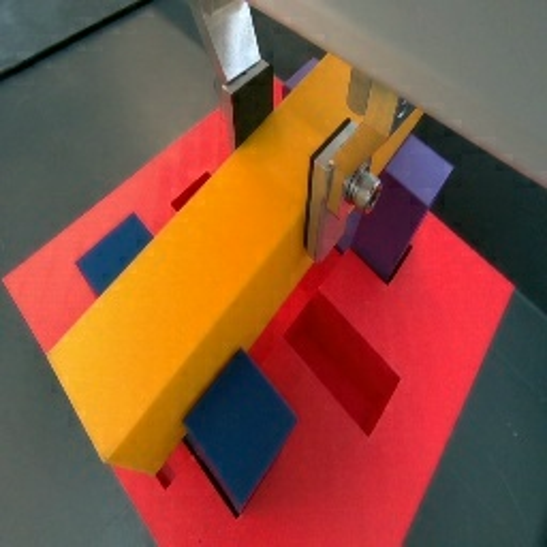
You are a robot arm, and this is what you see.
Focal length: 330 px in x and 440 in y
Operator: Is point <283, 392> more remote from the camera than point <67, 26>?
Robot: no
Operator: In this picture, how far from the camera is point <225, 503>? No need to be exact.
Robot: 6 inches from the camera.
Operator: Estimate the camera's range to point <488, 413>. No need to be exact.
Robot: Somewhere near 10 inches.
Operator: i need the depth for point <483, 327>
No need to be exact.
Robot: Maybe 8 inches.
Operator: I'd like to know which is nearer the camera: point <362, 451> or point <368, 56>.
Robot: Point <368, 56> is closer.
